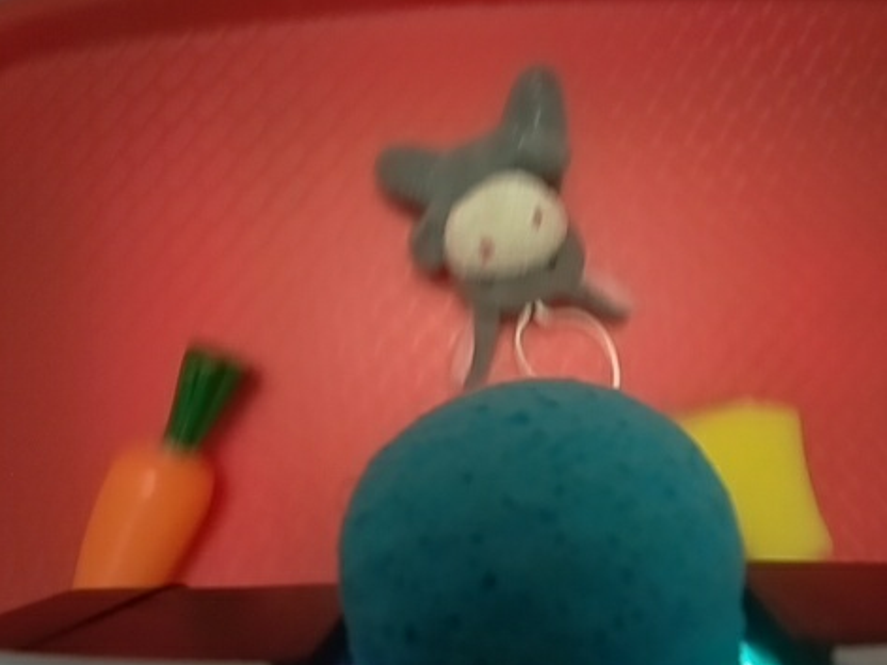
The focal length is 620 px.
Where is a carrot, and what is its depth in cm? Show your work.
Pixel: (155, 494)
Edges: (114, 458), (212, 493)
Size in pixels = sqrt((212 - 114)^2 + (493 - 458)^2) = 104 px
Physical size: about 2.9 cm
Distance = focal length * physical size / size in pixels = 620 * 2.9 / 104 = 17.3 cm
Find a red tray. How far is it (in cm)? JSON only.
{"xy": [822, 181], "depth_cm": 20.9}
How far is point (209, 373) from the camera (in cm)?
17.3
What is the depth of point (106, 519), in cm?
17.3
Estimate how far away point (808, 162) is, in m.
0.209
